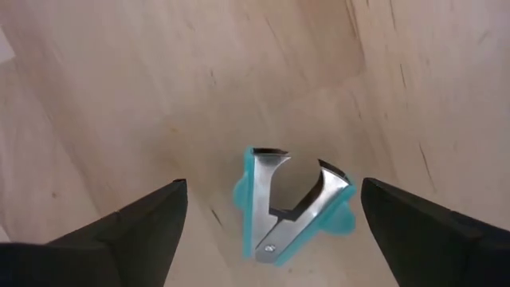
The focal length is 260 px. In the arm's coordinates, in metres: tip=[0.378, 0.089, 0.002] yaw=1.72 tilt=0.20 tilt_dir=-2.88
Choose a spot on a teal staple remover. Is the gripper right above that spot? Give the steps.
Teal staple remover: pixel (279, 230)
Where the gripper would land: (276, 181)
Gap right in the picture ≈ 0.001 m
Gap up in the picture ≈ -0.018 m
Picture right, in the arm's axes = (cos(yaw), sin(yaw)) = (cos(1.72), sin(1.72)) = (-0.149, 0.989)
Picture up, in the arm's axes = (-sin(yaw), cos(yaw)) = (-0.989, -0.149)
Move = gap right × picture right + gap up × picture up = 0.001 × (-0.149, 0.989) + (-0.018) × (-0.989, -0.149) = (0.018, 0.004) m
Goal = tip + move = (0.378, 0.089) + (0.018, 0.004) = (0.396, 0.093) m
Distance to move = √(0.018² + 0.004²) = 0.018 m
Lined up (within 0.02 m)? 0.018 < 0.02, so yes
